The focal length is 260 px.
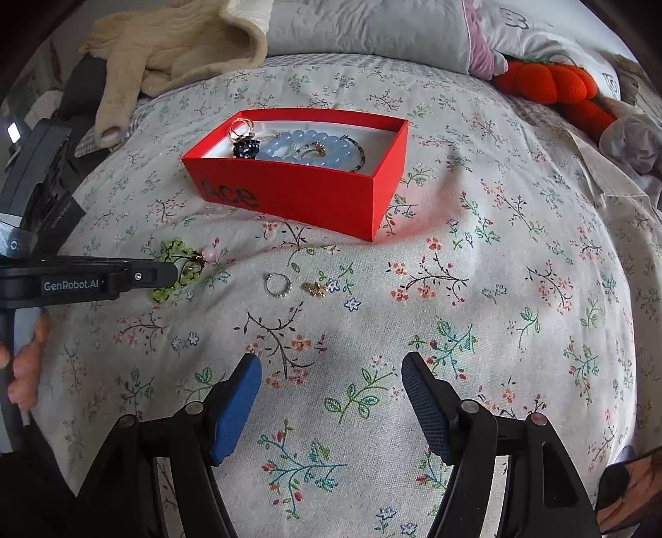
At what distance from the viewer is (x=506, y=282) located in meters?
0.160

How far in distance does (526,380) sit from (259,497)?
0.177 m

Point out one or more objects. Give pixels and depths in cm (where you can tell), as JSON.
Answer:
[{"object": "cream cloth", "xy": [165, 45]}, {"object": "silver ring", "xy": [276, 285]}, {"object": "gold earring", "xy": [314, 288], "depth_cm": 16.4}, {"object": "box", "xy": [306, 194], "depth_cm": 16.3}, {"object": "orange plush toy", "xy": [550, 84]}]

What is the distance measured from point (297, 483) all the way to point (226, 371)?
7.6 cm

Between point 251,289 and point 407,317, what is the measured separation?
4.04 inches

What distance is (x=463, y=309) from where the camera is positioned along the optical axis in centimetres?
15.2

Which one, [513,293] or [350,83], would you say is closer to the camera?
[513,293]

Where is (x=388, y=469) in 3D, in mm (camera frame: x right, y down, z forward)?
(29, 92, 107)

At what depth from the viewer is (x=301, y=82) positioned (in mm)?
334

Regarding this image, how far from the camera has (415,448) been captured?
4.42 inches

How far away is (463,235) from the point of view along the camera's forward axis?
17.1cm

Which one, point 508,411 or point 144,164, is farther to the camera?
point 144,164

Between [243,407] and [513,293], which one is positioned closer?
[243,407]

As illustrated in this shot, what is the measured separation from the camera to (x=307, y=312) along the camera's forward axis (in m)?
0.158

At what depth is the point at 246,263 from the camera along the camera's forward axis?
17.1cm

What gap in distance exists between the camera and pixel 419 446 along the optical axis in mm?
112

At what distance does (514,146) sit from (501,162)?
0.109 metres

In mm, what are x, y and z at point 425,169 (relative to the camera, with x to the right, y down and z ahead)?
(92, -121, 221)
